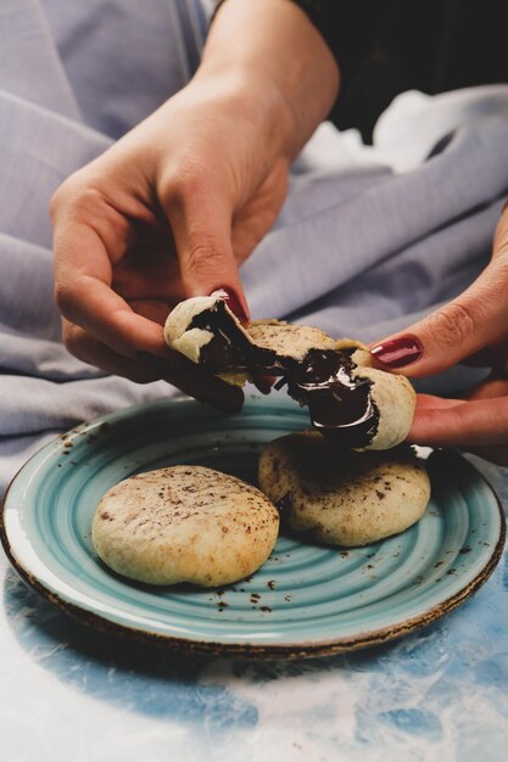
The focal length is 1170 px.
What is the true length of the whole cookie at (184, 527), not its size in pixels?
Best guess, 2.8 in.

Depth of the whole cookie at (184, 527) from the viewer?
Roughly 17.6 in from the viewpoint.

